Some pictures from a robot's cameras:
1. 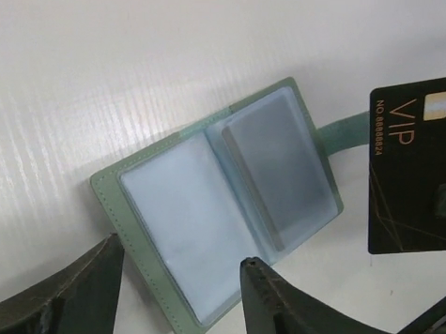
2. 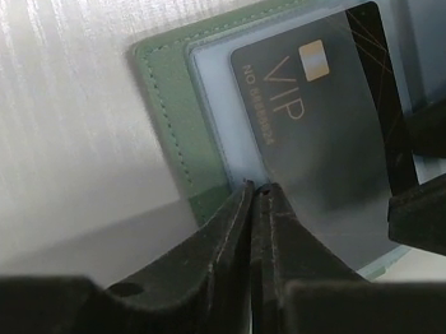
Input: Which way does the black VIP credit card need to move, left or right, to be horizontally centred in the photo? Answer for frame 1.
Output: left
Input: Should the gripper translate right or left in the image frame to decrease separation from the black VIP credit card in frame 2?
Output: right
